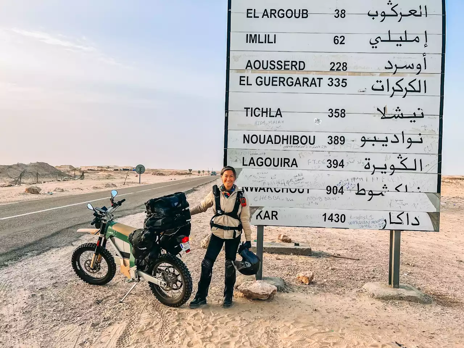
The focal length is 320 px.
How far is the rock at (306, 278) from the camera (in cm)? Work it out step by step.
Edges: (296, 277), (313, 277)
Real span ≈ 30.3 cm
Span in the image = 313 - 296 = 17 px
Depth = focal length * real span / span in the image = 320 * 30.3 / 17 = 570.4 cm
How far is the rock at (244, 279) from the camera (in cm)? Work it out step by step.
Edges: (234, 284), (255, 275)
Real span ≈ 39.3 cm
Span in the image = sqrt((255 - 234)^2 + (284 - 275)^2) = 23 px
Depth = focal length * real span / span in the image = 320 * 39.3 / 23 = 546.8 cm
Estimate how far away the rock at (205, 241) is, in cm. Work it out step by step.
Edges: (207, 234), (203, 248)
Real span ≈ 37.2 cm
Span in the image = sqrt((207 - 203)^2 + (248 - 234)^2) = 15 px
Depth = focal length * real span / span in the image = 320 * 37.2 / 15 = 793.6 cm
